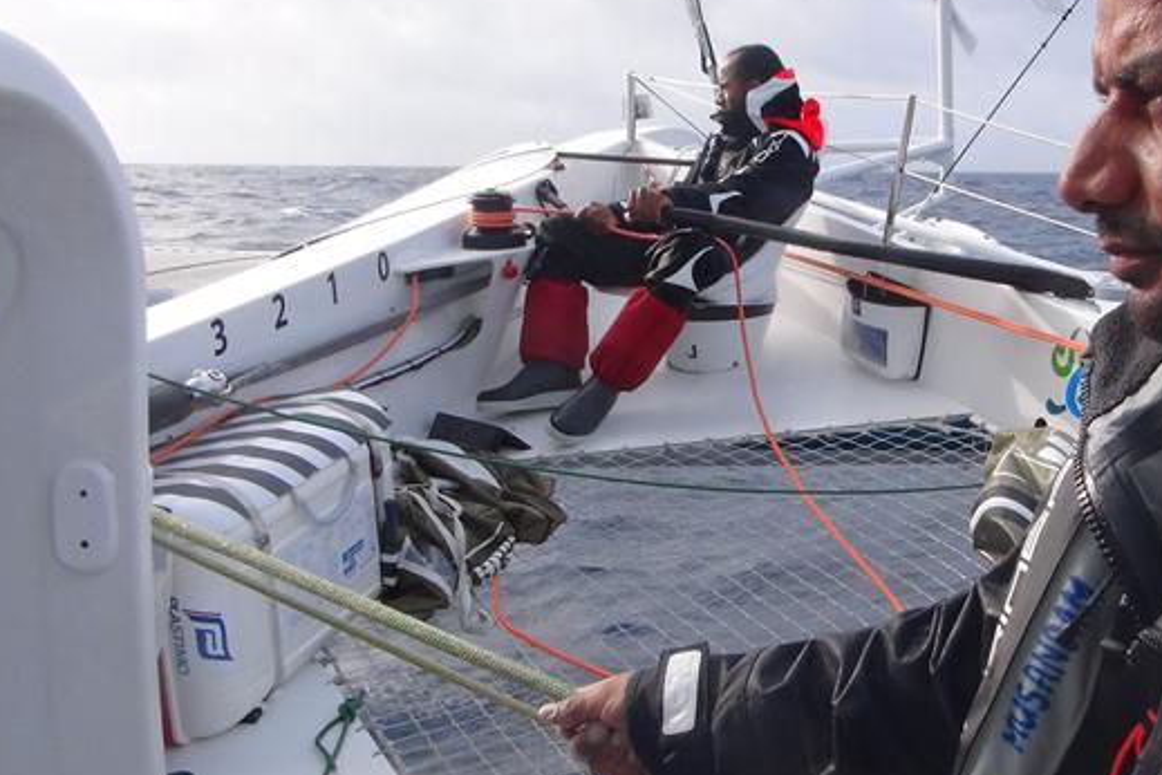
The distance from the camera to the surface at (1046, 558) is 2.03 m.
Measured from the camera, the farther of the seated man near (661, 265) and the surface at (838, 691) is the seated man near (661, 265).
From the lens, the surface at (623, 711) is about 2.23 m away.
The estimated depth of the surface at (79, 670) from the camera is 1.96 m.
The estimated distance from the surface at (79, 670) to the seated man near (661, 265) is 3.02 m.
